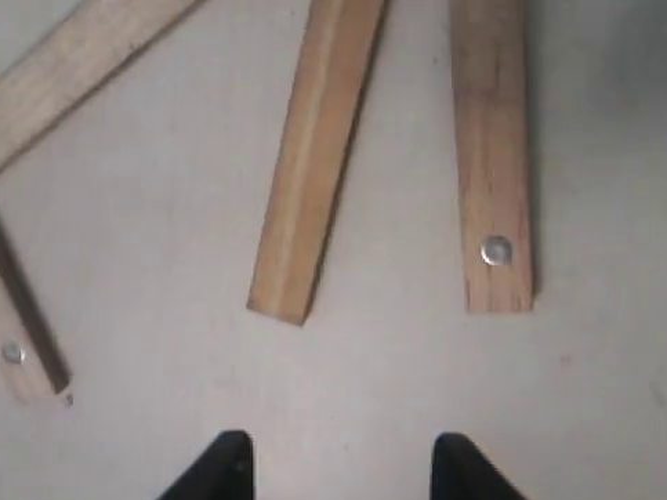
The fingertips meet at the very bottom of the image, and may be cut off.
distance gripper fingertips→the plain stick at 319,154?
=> 9.9 cm
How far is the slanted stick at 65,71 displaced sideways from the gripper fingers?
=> 7.8 cm to the left
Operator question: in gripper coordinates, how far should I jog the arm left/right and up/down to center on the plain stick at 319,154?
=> 0.6 cm to the left / 4.4 cm up
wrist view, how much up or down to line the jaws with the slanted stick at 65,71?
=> 6.5 cm up
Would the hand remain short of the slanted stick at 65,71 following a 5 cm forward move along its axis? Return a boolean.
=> true
